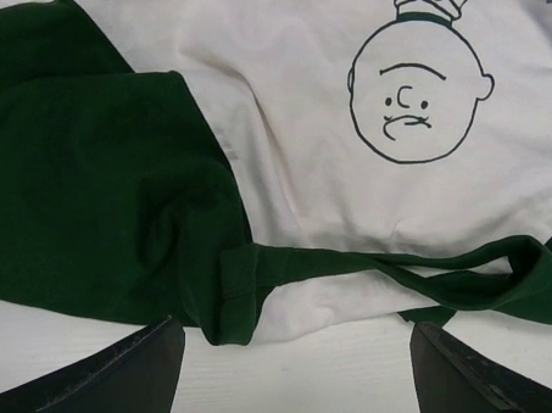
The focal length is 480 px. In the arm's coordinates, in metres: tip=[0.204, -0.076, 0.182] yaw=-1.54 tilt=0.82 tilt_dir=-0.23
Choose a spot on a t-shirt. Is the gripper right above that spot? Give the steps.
T-shirt: at (329, 158)
Going straight down, the gripper lands at: (248, 287)
Error right in the picture ≈ 0.057 m
Error up in the picture ≈ 0.075 m
Picture right, in the arm's axes = (cos(yaw), sin(yaw)) = (cos(-1.54), sin(-1.54)) = (0.031, -1.000)
Picture up, in the arm's axes = (-sin(yaw), cos(yaw)) = (1.000, 0.031)
Move = error right * picture right + error up * picture up = 0.057 * (0.031, -1.000) + 0.075 * (1.000, 0.031) = (0.077, -0.055) m
Goal = tip + move = (0.204, -0.076) + (0.077, -0.055) = (0.281, -0.131) m
Distance to move = sqrt(0.077^2 + (-0.055)^2) = 0.095 m
Lined up (within 0.02 m)? 0.095 >= 0.02, so no
